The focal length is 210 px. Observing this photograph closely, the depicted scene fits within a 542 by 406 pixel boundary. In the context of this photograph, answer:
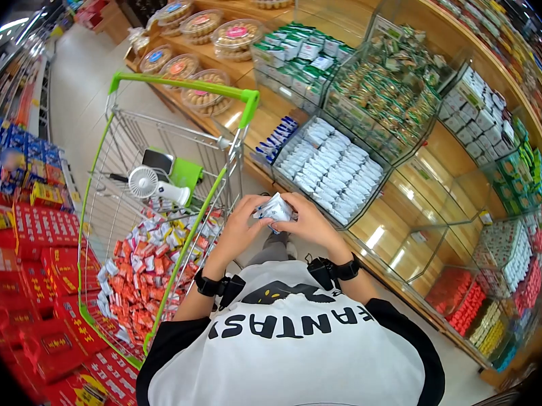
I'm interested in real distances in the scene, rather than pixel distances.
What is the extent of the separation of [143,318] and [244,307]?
0.646 metres

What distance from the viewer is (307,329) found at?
0.217 metres

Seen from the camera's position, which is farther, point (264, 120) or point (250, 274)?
point (264, 120)

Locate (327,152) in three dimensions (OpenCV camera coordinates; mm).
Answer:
(176, -154, 613)

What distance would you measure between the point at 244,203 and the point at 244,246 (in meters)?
0.078

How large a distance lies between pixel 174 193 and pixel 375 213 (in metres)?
0.732

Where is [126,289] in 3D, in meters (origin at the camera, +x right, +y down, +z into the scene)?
(-0.577, 0.358, 0.635)

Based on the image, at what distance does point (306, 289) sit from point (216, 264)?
0.165 m

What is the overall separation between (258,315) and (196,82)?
1.637ft

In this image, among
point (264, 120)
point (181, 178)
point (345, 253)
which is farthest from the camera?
point (264, 120)

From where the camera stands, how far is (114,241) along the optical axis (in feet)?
2.369

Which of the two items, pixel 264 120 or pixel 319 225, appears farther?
pixel 264 120

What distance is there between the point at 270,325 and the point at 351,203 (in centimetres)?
45.9

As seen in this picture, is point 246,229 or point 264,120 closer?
point 246,229

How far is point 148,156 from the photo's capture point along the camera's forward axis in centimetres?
67.4

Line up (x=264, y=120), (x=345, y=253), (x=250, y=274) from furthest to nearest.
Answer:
(x=264, y=120), (x=250, y=274), (x=345, y=253)

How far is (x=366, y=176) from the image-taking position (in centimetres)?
59.4

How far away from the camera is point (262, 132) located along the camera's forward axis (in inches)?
31.85

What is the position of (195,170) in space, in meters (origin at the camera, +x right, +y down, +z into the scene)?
(-0.244, -0.103, 0.637)

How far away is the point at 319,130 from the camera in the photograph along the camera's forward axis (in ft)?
2.040

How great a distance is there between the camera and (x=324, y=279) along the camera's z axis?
1.206 ft

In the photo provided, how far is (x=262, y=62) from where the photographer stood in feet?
1.898

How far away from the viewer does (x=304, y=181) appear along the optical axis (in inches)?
23.93
